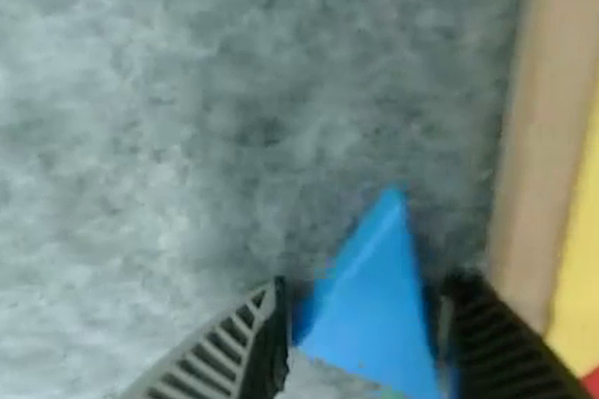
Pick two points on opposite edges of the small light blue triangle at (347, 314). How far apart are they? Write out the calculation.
Physical size ≈ 2.5 cm
Opposite edges: (294, 326), (425, 298)
Size in the image = sqrt((425 - 294)^2 + (326 - 298)^2) = 134 px
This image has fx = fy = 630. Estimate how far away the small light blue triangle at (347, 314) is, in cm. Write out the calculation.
Distance from the camera = focal length * physical size / size in the image = 630 * 2.5 / 134 = 11.8 cm
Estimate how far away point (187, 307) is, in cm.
11.5
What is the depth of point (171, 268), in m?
0.111
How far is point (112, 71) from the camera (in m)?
0.095
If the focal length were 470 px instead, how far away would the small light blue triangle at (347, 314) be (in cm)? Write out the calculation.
Distance from the camera = focal length * physical size / size in the image = 470 * 2.5 / 134 = 8.8 cm
